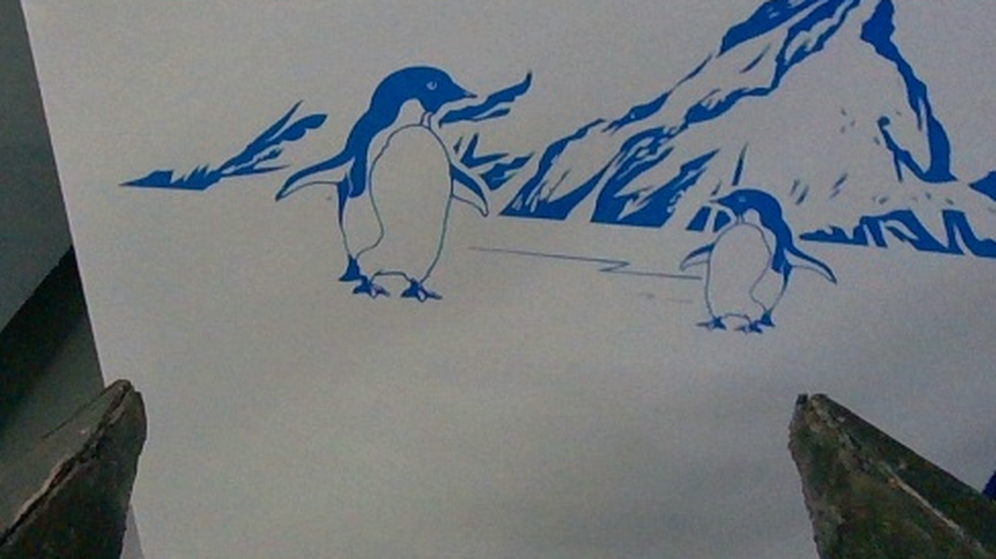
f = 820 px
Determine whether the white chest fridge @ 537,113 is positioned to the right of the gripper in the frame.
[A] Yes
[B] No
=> [A]
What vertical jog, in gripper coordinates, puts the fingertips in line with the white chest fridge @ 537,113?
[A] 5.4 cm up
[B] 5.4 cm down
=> [B]
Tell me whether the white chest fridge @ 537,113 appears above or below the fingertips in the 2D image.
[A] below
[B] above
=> [B]
